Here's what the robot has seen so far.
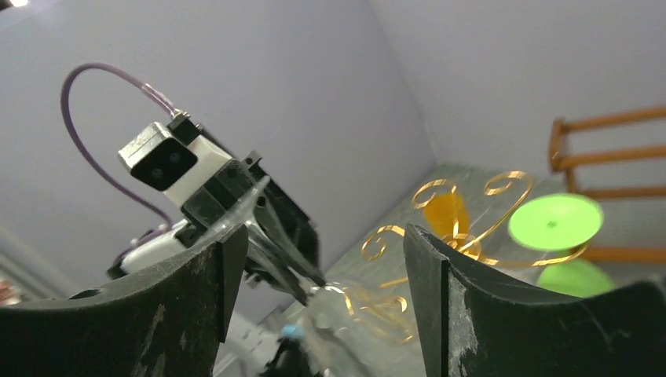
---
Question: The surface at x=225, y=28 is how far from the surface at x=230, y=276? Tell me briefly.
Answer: Estimated: 0.794 metres.

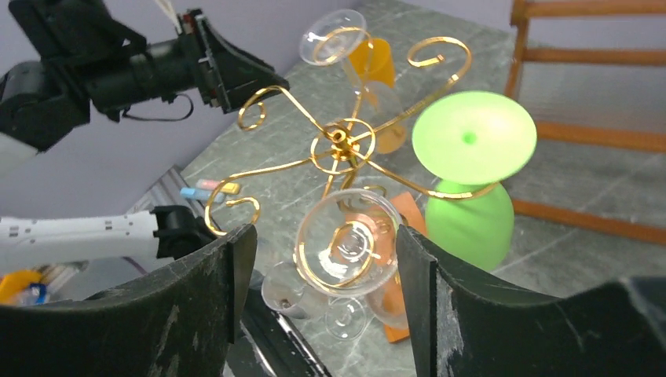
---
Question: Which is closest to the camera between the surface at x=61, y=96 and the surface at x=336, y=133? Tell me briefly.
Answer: The surface at x=336, y=133, it seems.

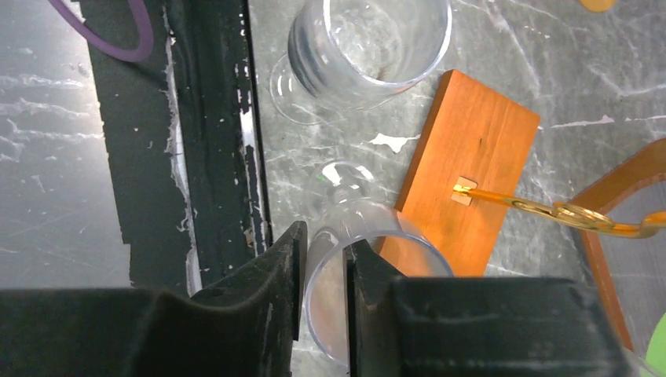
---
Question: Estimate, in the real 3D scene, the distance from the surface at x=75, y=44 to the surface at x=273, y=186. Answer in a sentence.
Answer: It comes to 0.184 metres.

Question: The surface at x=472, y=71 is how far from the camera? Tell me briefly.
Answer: Somewhere near 0.356 metres.

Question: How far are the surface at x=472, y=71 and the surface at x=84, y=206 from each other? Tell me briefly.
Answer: ~0.379 metres

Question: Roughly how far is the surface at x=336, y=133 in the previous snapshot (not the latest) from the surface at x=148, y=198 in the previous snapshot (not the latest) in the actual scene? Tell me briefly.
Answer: Somewhere around 0.716 metres.

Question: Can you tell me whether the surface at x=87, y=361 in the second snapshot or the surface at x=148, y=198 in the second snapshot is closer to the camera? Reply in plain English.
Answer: The surface at x=87, y=361 in the second snapshot, by the look of it.

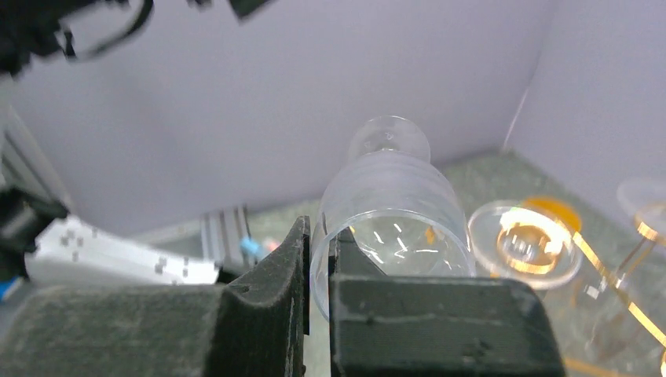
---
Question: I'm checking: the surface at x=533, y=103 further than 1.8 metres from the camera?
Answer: Nope

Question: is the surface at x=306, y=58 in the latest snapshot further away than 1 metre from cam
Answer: Nope

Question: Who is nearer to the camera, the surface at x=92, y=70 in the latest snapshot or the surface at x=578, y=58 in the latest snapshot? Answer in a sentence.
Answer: Pretty sure it's the surface at x=92, y=70 in the latest snapshot.

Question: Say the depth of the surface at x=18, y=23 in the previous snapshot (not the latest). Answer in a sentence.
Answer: The depth is 0.243 metres.

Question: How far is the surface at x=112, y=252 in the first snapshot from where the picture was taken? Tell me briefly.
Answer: 0.761 metres, roughly.

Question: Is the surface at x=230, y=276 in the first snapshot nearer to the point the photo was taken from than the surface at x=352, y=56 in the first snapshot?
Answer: Yep

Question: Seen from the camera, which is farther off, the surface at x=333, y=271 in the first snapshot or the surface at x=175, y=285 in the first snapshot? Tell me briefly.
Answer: The surface at x=333, y=271 in the first snapshot, by depth.

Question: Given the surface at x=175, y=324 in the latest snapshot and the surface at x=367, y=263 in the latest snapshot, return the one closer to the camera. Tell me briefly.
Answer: The surface at x=175, y=324 in the latest snapshot.

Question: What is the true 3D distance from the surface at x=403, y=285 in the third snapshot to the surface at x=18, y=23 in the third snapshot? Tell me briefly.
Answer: Somewhere around 0.338 metres.

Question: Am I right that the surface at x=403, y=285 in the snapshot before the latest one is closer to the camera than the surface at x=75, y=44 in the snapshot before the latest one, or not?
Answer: Yep

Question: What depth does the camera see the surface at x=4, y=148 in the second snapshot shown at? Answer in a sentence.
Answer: The depth is 0.338 metres.

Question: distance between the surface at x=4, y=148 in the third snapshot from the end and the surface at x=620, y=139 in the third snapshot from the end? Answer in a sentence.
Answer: I get 0.646 metres.

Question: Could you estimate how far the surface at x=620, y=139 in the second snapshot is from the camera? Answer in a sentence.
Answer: Its depth is about 0.371 metres.

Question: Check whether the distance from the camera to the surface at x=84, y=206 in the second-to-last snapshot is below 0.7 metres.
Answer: Yep

